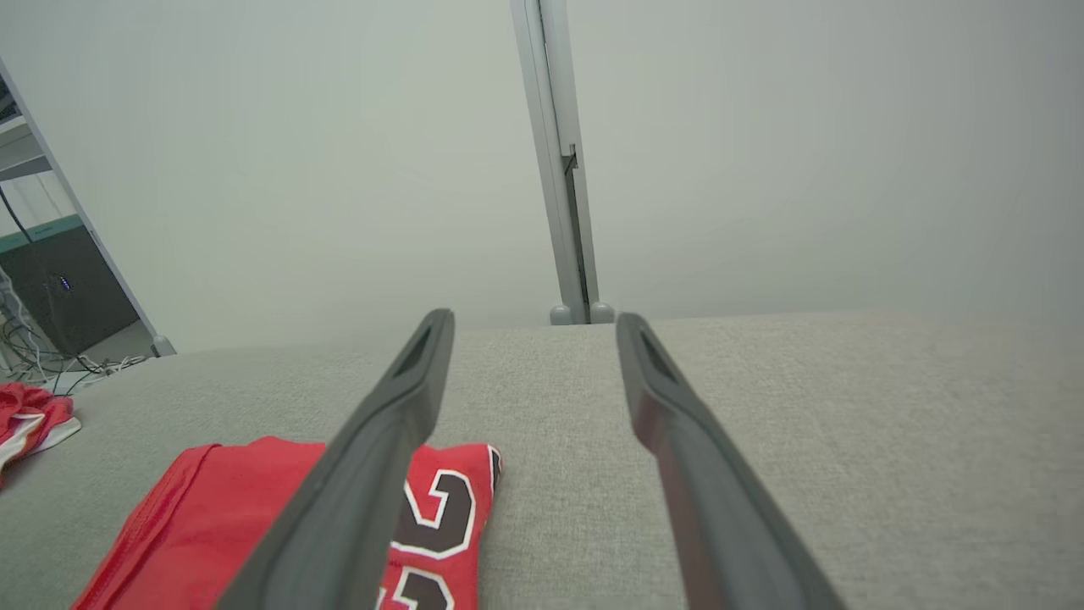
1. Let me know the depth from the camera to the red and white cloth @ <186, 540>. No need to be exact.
8 inches
